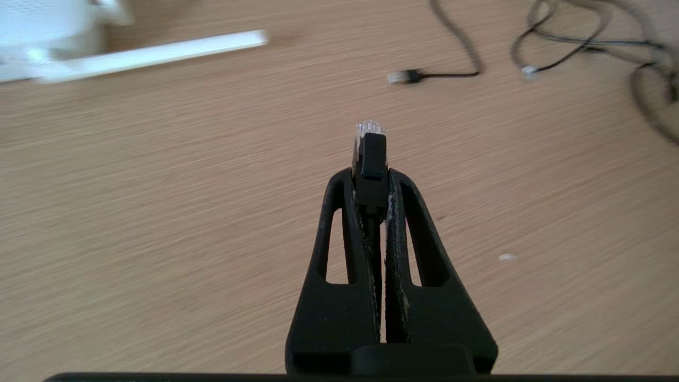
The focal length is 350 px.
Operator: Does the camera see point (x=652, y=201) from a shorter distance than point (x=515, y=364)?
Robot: nope
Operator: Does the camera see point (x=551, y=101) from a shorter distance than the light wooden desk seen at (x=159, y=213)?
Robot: nope
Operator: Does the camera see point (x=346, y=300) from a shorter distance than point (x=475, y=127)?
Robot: yep
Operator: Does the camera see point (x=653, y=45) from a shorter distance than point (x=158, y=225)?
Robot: nope
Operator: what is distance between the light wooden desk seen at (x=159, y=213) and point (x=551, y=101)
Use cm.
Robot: My estimate is 37.8 cm.
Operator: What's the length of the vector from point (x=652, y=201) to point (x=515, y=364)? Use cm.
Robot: Looks like 22.2 cm.
